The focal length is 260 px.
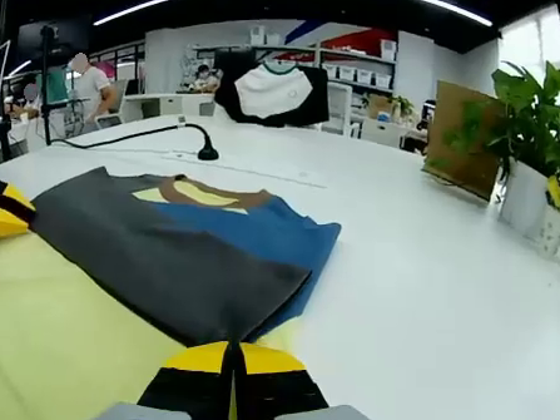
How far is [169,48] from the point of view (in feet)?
16.448

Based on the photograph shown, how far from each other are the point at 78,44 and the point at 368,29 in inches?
187.20

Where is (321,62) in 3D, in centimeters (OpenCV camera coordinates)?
(87.4, -275.1, 437.6)

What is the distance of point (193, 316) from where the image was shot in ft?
0.455

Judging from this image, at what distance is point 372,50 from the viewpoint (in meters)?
4.108

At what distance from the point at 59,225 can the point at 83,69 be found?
94.99 inches

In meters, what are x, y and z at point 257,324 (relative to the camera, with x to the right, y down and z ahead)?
(-0.011, 0.063, 0.137)

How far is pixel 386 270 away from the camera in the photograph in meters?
0.221

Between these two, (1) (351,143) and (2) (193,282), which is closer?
(2) (193,282)

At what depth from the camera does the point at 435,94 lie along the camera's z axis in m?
3.904

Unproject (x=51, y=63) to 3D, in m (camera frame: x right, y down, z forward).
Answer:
(-1.584, -1.138, 1.159)

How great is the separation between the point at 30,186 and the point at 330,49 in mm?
5139

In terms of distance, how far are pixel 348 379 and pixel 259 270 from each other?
0.315 feet

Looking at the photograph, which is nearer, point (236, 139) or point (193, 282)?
point (193, 282)

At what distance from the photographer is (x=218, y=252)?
7.78 inches

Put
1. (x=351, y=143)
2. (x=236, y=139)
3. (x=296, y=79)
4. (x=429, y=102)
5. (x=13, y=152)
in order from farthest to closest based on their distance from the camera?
1. (x=429, y=102)
2. (x=13, y=152)
3. (x=296, y=79)
4. (x=351, y=143)
5. (x=236, y=139)

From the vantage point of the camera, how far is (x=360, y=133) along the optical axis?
2.586 meters

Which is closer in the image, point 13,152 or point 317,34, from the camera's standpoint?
point 13,152

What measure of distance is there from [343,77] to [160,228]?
193.58 inches

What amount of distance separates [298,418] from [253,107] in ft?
3.465

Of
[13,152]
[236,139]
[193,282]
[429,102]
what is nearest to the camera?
[193,282]

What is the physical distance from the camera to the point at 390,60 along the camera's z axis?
391.6 centimetres

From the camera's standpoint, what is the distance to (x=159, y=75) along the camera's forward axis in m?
5.304
